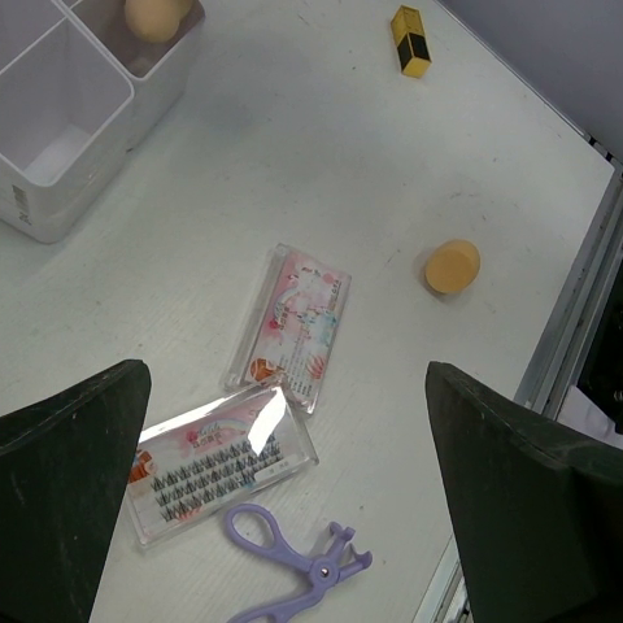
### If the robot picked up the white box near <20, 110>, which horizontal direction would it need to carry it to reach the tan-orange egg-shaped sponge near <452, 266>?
right

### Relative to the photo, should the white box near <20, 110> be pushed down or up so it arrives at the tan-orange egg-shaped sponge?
down

